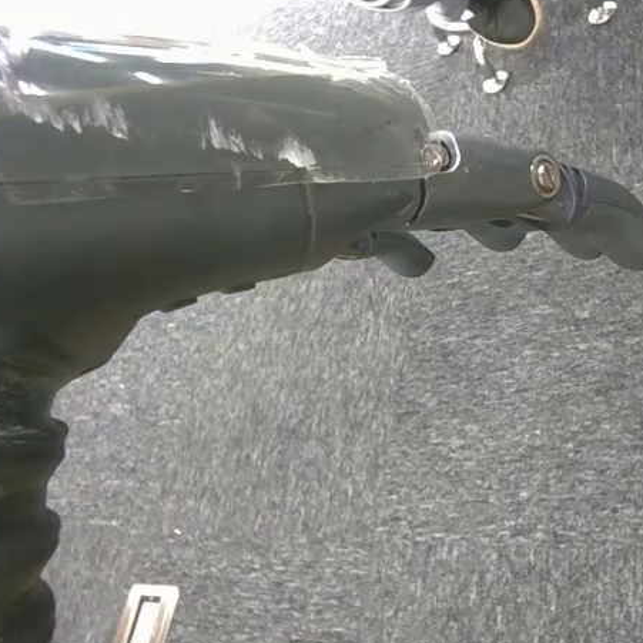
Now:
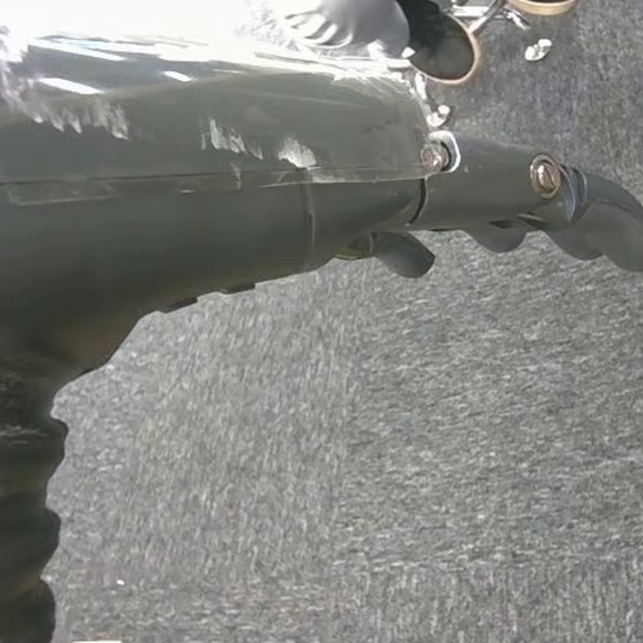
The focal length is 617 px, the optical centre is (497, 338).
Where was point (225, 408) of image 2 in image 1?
[277, 371]
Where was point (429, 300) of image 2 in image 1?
[480, 272]
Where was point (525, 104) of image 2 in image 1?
[586, 71]
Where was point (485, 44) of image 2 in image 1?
[547, 7]
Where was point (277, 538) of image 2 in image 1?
[323, 501]
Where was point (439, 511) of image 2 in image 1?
[482, 485]
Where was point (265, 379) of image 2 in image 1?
[316, 345]
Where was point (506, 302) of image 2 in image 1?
[559, 278]
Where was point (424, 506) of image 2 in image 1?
[467, 480]
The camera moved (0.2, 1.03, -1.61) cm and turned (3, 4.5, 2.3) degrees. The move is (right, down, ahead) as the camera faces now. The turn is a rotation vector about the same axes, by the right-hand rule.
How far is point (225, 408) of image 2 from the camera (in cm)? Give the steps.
Match in image 1: (277, 371)
Lens distortion: small
Corrected for the turn = (277, 371) rotated by (-3, -4.5, -2.3) degrees = (222, 415)
Parallax in y = 415 − 408 = 7 px, too small to triangulate
Depth ≈ 115.8 cm
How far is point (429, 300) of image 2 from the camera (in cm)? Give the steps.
Match in image 1: (480, 272)
Lens distortion: small
Corrected for the turn = (480, 272) rotated by (-3, -4.5, -2.3) degrees = (429, 306)
Parallax in y = 306 − 300 = 6 px, too small to triangulate
Depth ≈ 104.0 cm
